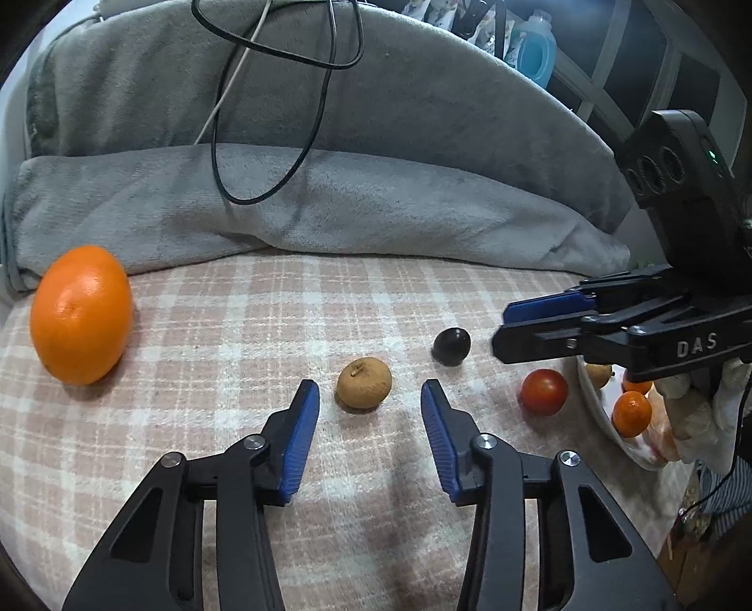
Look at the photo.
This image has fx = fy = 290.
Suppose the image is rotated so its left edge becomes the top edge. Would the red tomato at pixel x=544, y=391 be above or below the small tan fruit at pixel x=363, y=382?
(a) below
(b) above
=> a
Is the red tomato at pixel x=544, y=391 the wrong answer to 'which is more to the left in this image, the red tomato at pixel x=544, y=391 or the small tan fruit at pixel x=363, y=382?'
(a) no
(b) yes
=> b
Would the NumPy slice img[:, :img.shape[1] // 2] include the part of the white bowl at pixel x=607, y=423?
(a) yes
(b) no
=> b
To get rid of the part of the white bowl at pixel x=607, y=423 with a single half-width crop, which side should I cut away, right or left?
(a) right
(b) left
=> a
